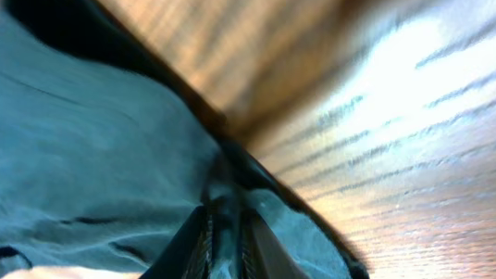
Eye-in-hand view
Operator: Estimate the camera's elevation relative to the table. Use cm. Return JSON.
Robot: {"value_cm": 5.9}
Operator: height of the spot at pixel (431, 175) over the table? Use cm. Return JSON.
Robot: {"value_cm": 0.0}
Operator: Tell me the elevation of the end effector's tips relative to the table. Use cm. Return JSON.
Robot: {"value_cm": 2.2}
